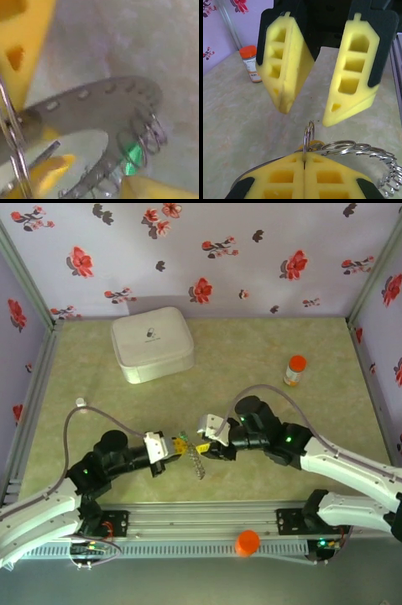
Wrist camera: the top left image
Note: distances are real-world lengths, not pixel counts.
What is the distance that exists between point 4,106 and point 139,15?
27.5 centimetres

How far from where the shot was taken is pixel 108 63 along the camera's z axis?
0.332m

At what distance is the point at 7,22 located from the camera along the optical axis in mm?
97

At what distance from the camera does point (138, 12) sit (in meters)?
0.360

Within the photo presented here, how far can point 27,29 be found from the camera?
0.099 m

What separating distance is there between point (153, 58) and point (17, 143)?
252mm

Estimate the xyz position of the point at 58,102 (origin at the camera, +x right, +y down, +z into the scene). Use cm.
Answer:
(-1.1, 0.1, 10.7)

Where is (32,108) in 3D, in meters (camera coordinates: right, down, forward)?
(-0.018, 0.002, 0.106)

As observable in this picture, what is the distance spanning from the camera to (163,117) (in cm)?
32.3

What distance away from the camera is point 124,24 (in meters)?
0.351

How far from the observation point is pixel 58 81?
0.314 m

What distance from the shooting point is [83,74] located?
0.322m

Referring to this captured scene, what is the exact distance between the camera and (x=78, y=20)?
343 millimetres

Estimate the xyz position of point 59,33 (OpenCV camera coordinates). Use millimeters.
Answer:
(-34, -55, 333)
